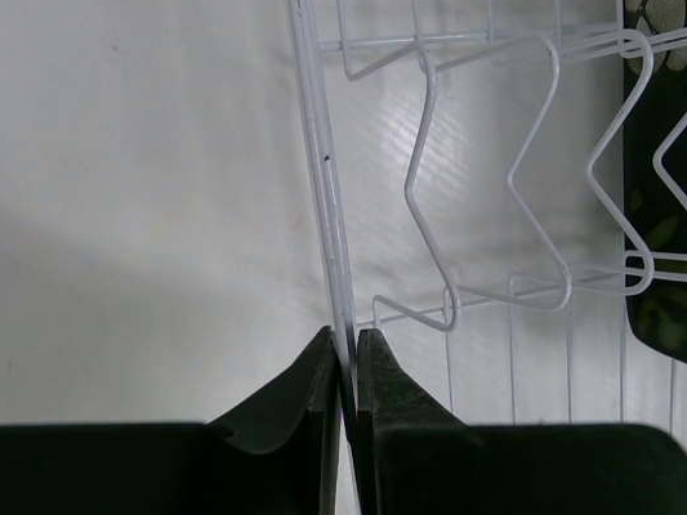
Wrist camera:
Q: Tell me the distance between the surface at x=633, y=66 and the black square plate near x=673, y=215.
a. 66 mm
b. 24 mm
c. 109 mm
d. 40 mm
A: a.
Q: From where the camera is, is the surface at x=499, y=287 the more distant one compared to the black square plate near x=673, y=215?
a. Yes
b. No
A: a.
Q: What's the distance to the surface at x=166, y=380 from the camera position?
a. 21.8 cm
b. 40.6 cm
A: a.
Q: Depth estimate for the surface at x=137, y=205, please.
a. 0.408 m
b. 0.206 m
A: b.
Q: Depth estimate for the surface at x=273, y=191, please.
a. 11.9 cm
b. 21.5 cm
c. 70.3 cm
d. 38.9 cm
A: b.
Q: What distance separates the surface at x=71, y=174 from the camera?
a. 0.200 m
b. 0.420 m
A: a.
